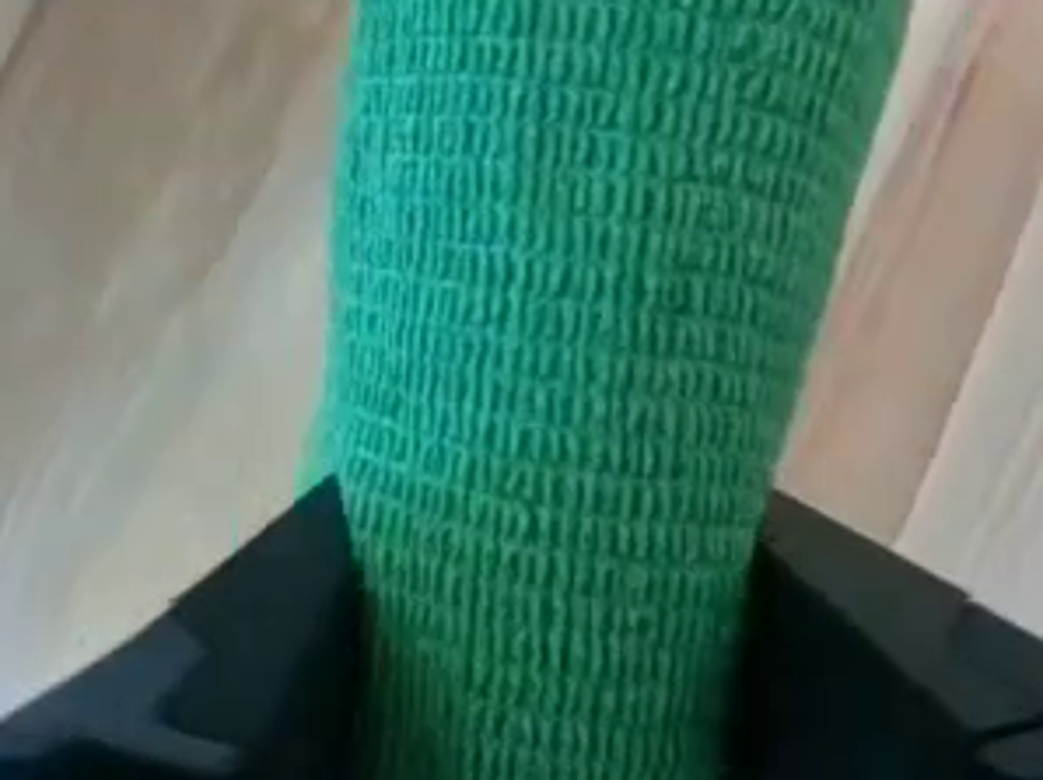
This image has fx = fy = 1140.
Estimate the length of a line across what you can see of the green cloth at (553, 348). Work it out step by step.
Physical size ~ 3.5 cm
Endpoints: (335, 318), (796, 382)
Size in pixels = sqrt((796 - 335)**2 + (382 - 318)**2) = 465 px
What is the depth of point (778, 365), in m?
0.083
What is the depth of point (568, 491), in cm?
7.9
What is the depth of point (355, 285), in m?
0.089
